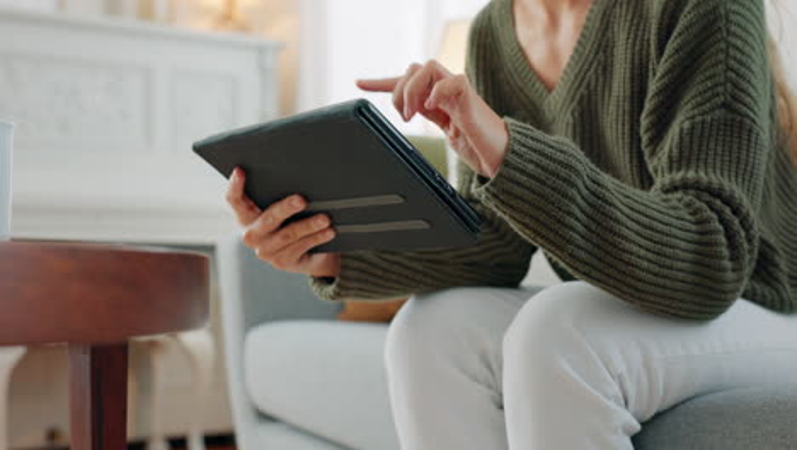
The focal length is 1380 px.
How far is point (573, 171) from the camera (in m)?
1.148
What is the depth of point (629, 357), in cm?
116.8
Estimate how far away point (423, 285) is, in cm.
140.4
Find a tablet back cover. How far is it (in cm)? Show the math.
Position in the image: (341, 179)
Edge pixels: (198, 142), (474, 237)
Size in the image = √((474 − 198)² + (237 − 142)²) = 292 px
Actual size ≈ 26.0 cm
Depth = focal length × actual size ÷ size in the image = 1380 × 26.0 ÷ 292 = 122.9 cm
